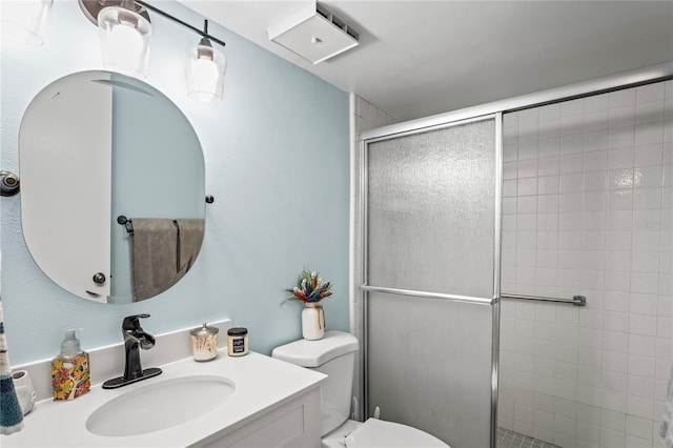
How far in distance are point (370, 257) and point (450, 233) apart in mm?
517

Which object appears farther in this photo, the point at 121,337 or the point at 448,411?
the point at 448,411

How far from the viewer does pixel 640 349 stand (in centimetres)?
202

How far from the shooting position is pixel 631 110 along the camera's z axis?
2.07m

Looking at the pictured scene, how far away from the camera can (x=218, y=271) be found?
146 cm

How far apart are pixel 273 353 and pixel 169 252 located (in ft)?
2.09

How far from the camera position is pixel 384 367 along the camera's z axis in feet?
6.79

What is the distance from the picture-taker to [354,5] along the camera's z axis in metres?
1.36

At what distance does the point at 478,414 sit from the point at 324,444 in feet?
2.36

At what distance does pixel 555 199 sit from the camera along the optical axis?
228cm

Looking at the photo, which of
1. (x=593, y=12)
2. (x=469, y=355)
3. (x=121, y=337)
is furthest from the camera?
(x=469, y=355)

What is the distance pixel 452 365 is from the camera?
1798 millimetres

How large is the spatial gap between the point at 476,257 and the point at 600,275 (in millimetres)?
966

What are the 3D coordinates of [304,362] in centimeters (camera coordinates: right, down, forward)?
(-13, 57, 155)

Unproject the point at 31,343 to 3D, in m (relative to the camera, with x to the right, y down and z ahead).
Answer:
(-0.82, 0.32, 1.00)

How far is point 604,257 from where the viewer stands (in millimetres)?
2123

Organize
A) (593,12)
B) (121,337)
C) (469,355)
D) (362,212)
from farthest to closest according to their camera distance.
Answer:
(362,212)
(469,355)
(593,12)
(121,337)

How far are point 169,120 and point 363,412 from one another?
6.01ft

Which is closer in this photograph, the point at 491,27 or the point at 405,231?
the point at 491,27

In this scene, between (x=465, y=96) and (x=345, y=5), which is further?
(x=465, y=96)

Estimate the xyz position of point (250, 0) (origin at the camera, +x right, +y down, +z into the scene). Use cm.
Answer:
(-31, -80, 133)

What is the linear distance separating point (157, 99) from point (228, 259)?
2.08ft

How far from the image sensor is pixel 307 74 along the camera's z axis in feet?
6.18
